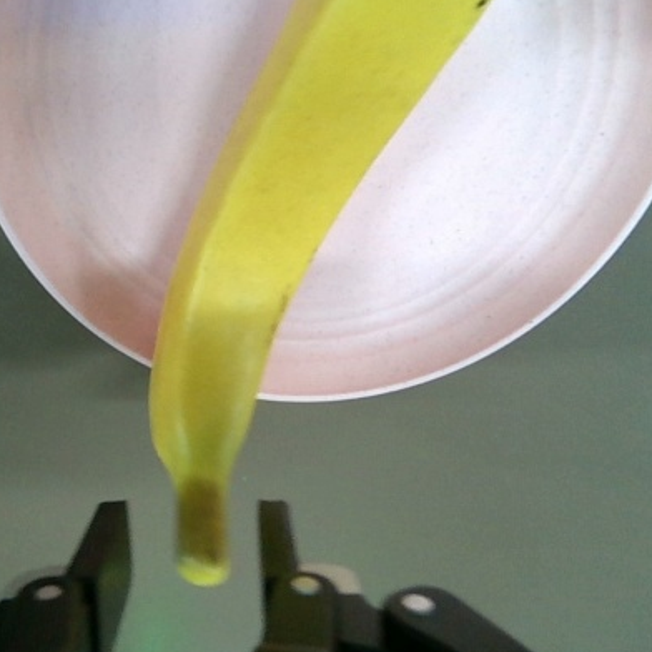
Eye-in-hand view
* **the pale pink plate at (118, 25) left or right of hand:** left
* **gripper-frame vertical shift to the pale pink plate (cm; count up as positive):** 14
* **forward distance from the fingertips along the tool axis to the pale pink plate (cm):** 3
